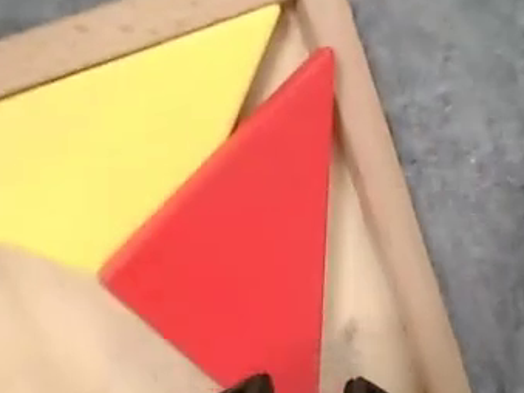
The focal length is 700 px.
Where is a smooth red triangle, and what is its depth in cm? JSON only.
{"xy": [243, 259], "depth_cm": 15.7}
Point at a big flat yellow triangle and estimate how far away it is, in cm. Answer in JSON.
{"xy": [79, 149], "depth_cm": 14.4}
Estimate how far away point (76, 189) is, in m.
0.145
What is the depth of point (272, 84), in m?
0.159
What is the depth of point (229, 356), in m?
0.161
